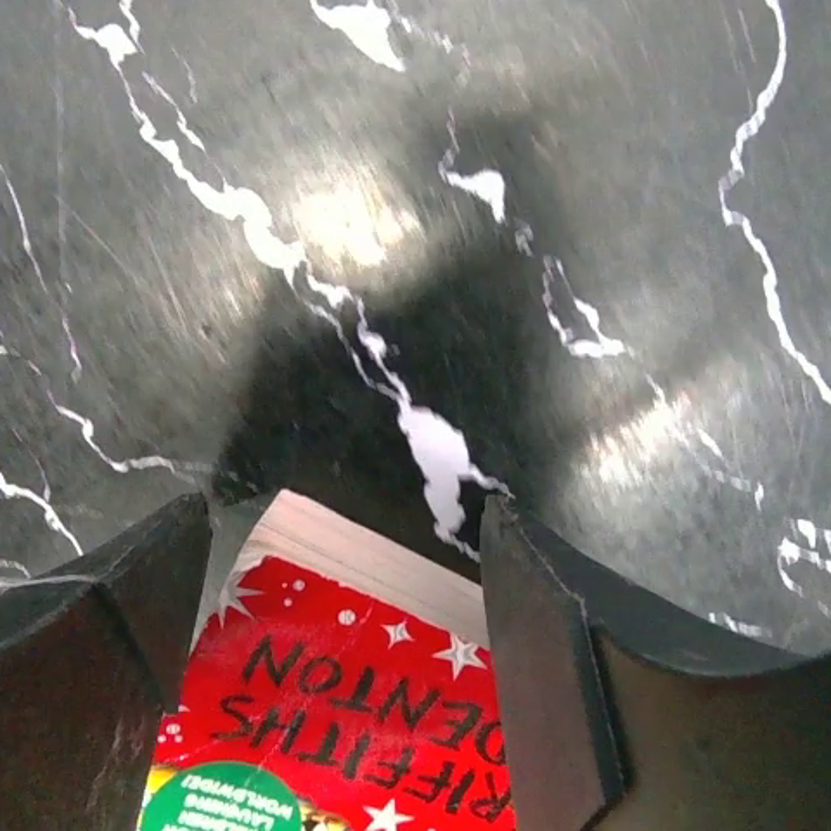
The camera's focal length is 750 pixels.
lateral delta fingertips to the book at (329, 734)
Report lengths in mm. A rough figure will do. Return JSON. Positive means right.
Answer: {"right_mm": -2}
